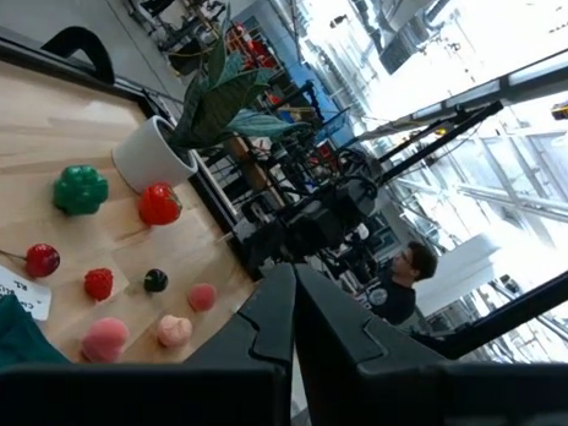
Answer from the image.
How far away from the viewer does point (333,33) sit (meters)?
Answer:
Close to 4.558 m.
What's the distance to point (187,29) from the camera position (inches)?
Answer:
Roughly 172.9 in from the viewpoint.
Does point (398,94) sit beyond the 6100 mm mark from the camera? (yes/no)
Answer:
No.
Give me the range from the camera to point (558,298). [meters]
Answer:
Estimated at 0.693 m.
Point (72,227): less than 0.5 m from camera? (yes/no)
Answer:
Yes.
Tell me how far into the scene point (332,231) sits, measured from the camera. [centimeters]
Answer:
The camera is 68.9 cm from point (332,231).
